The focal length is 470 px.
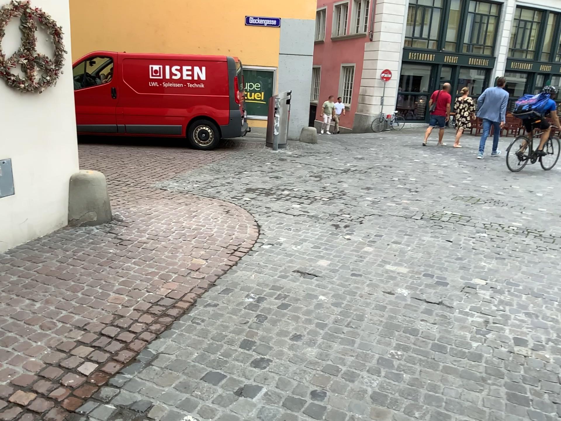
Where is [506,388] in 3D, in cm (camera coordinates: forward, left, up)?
(233, -115, -89)

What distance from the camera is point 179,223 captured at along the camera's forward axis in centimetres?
469

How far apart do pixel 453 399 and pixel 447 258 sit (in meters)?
1.99

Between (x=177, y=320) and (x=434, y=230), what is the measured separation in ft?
9.81

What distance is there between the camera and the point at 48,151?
159 inches

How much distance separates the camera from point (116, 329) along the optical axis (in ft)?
9.12

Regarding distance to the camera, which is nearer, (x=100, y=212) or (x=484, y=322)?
(x=484, y=322)

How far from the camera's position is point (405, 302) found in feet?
10.5

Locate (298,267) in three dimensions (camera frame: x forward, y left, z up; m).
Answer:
(3.80, -0.18, -0.46)

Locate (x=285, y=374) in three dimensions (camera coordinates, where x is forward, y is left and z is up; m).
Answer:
(2.39, -0.05, -0.84)

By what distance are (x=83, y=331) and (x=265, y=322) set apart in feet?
3.54

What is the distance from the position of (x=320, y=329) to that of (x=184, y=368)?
2.82 feet

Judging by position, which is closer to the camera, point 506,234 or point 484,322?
point 484,322

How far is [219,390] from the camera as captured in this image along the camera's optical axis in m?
2.26

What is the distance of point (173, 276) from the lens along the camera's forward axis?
3.54 meters

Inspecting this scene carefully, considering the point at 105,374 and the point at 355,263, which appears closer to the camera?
the point at 105,374

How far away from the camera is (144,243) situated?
13.5 ft

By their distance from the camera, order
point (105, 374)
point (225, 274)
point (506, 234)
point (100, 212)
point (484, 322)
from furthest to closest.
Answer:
point (506, 234), point (100, 212), point (225, 274), point (484, 322), point (105, 374)

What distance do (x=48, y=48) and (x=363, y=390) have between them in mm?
3600

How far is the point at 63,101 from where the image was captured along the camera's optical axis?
415 cm

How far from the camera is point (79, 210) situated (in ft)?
14.3

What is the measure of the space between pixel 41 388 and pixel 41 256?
1.69 metres

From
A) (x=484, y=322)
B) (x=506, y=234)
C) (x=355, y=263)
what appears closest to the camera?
(x=484, y=322)
